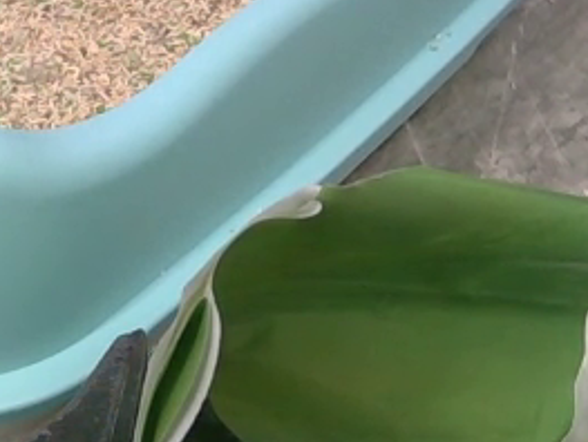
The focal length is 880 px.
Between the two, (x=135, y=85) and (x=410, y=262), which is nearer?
(x=410, y=262)

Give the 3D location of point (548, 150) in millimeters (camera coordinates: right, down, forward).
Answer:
(135, -37, 489)

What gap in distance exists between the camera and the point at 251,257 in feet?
0.45

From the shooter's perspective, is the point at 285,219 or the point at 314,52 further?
the point at 314,52

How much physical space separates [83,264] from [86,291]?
0.042ft

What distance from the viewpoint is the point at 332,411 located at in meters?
0.16

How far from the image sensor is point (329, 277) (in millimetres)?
146

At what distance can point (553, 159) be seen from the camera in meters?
0.49

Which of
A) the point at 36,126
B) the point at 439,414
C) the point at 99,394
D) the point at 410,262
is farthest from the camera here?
the point at 36,126

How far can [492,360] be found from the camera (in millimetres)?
163

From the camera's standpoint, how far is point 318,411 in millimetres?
160

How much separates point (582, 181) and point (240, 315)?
37.0 cm

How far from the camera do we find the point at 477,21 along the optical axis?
1.312 feet

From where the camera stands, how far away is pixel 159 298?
30.0 centimetres

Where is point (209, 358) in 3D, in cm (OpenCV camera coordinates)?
(-1.1, 1.8, 11.2)

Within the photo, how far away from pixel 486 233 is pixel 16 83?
1.204 ft

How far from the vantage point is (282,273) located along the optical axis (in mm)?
143

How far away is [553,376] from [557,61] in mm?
392

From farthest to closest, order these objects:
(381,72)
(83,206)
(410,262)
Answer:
(381,72), (83,206), (410,262)

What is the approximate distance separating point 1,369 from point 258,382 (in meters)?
0.15

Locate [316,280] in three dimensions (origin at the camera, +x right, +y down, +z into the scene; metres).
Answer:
(0.003, 0.010, 0.146)

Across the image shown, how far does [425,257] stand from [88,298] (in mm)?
163

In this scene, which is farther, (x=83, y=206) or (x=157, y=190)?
(x=157, y=190)
